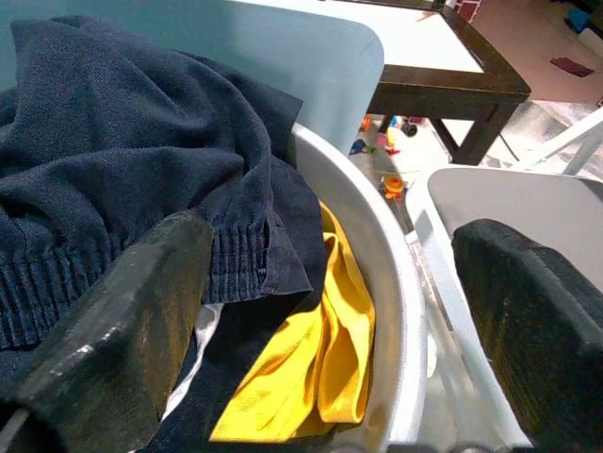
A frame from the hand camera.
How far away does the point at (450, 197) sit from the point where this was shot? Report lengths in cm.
Depth: 50.8 cm.

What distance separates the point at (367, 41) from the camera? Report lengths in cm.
It's roughly 31.2 cm from the lens.

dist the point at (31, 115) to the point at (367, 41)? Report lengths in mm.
I'd say 256 mm.

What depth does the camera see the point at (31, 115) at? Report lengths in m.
Approximately 0.137 m.

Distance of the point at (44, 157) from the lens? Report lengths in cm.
Around 13.8 cm.

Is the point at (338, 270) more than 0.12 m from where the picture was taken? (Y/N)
Y.

